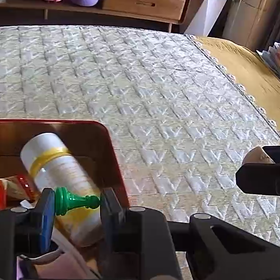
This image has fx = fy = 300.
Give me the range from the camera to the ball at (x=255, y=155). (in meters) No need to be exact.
0.19
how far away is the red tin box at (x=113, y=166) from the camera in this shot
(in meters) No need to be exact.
0.27
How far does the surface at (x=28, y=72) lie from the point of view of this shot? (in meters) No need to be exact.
0.43
